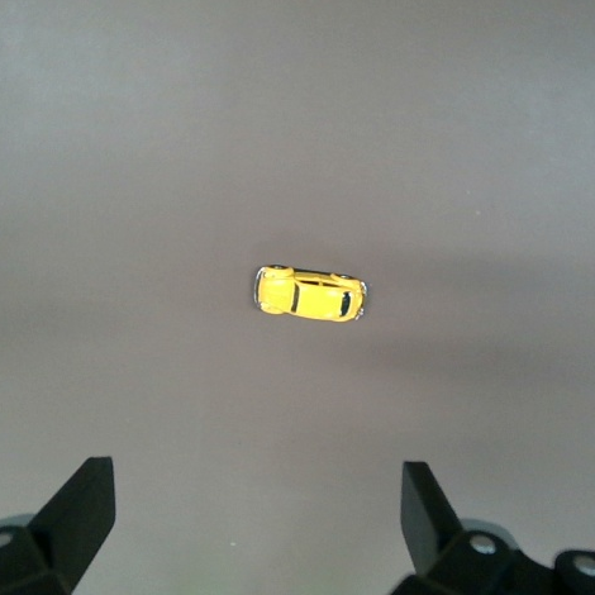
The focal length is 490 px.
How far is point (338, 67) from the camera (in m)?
0.449
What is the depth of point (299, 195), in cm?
48.0
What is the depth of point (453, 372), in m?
0.531
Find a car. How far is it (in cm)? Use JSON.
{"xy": [312, 295], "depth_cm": 47.4}
